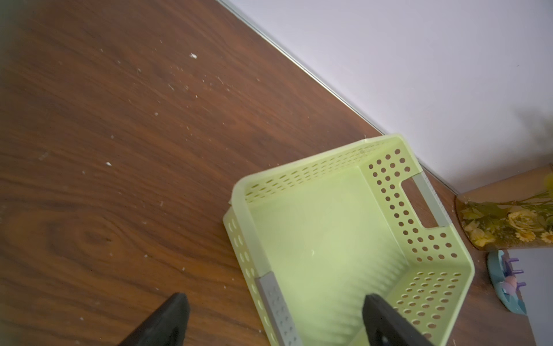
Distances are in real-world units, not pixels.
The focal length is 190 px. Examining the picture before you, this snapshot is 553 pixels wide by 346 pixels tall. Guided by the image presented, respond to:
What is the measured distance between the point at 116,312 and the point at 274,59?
1.345ft

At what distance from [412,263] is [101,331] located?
0.419 m

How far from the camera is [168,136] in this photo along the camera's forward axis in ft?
0.735

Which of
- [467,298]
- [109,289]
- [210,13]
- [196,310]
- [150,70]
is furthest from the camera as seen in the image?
[467,298]

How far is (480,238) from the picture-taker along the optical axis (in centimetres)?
48.0

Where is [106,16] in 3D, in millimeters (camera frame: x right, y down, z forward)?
(-210, -196, 241)

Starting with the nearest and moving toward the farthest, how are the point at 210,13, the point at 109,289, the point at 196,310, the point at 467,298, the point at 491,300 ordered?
the point at 109,289 < the point at 196,310 < the point at 210,13 < the point at 467,298 < the point at 491,300

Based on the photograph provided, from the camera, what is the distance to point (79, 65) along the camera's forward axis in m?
0.206

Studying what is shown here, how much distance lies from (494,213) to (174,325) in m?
0.672

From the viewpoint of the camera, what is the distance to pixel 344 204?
316 millimetres

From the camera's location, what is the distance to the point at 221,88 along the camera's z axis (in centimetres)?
28.7

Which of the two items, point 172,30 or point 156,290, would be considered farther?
point 172,30

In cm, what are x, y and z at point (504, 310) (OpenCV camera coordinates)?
(54.9, 28.0, 46.3)

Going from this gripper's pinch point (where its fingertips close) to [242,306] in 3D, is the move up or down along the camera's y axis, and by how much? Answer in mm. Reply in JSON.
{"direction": "down", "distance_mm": 64}

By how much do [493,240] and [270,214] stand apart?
57.9 cm

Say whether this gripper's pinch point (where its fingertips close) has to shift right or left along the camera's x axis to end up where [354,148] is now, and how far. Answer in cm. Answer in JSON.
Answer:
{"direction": "right", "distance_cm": 9.5}

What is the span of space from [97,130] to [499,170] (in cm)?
79.9

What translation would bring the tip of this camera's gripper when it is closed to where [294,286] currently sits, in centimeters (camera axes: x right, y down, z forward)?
(2.0, 5.9, 13.0)

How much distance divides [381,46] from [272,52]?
0.203 meters

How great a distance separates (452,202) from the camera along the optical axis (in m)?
0.526

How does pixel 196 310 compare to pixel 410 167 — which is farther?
pixel 410 167

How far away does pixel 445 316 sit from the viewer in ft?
0.707

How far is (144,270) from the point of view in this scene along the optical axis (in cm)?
17.1

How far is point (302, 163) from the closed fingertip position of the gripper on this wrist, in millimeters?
116

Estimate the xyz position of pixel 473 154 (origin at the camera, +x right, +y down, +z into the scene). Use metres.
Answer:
(0.484, -0.072, 0.475)

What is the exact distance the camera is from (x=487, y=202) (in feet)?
1.550

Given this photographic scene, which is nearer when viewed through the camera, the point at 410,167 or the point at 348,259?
the point at 348,259
